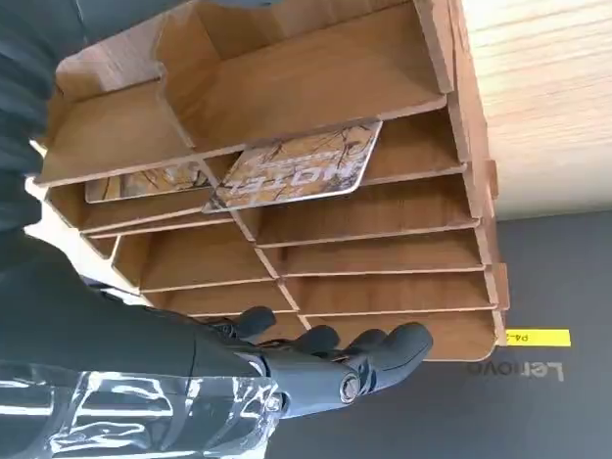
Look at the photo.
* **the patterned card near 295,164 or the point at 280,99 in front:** The patterned card near 295,164.
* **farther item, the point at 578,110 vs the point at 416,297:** The point at 578,110.
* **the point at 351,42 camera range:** 16.3 centimetres.
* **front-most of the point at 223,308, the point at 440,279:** The point at 440,279.
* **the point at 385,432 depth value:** 30.0 centimetres.
